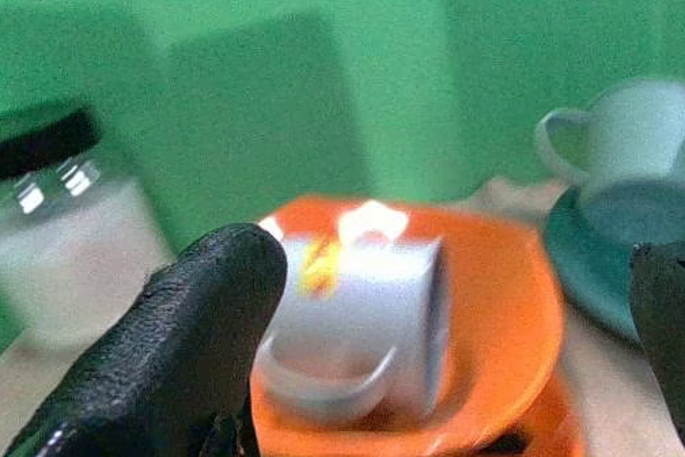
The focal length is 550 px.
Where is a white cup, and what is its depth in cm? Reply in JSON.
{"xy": [355, 340], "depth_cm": 22.6}
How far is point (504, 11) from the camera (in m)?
0.392
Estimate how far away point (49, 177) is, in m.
0.334
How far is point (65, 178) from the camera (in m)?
0.340
